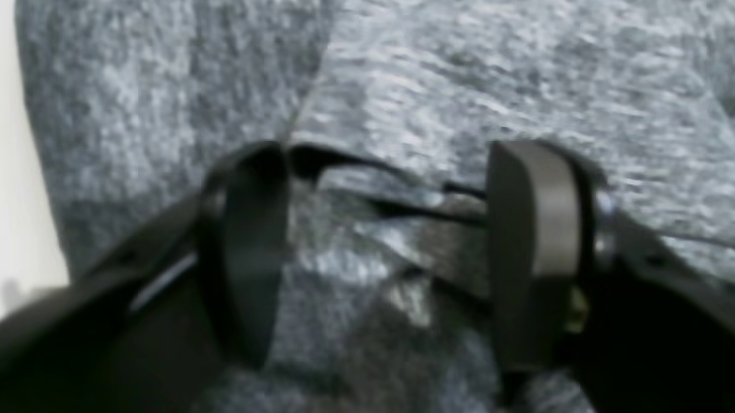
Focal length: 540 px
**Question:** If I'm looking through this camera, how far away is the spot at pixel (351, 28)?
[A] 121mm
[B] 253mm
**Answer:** A

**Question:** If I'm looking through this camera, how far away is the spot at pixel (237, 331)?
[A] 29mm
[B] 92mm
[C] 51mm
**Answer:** B

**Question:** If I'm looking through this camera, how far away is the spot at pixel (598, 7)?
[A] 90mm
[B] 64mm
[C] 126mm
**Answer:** C

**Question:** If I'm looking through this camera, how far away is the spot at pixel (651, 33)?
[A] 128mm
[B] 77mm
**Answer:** A

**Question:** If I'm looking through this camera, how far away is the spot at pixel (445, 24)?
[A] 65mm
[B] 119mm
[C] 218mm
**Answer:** B

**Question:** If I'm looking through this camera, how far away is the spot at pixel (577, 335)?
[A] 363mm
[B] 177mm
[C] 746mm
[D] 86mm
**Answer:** D

